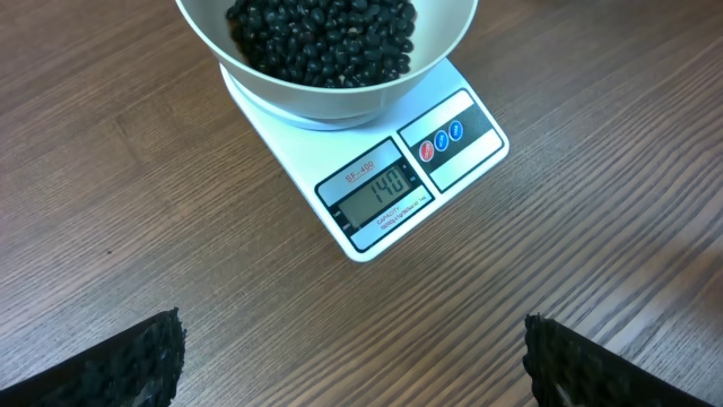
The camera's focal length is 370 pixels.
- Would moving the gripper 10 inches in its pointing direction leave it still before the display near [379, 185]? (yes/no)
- No.
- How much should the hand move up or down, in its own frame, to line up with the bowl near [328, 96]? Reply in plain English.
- The TCP, moving up or down in the tool frame to center on the bowl near [328, 96], needs to go 1.6 inches up.
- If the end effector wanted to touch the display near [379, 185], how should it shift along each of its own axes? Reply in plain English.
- Measured from the fingertips in the gripper's frame, the display near [379, 185] lies 0.4 inches right, 1.1 inches down and 6.4 inches forward.
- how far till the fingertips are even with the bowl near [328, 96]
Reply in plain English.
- The axial distance from the jaws to the bowl near [328, 96] is 4.3 inches.
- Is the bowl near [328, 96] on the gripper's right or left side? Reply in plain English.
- Aligning the TCP with the bowl near [328, 96] requires a shift to the left.
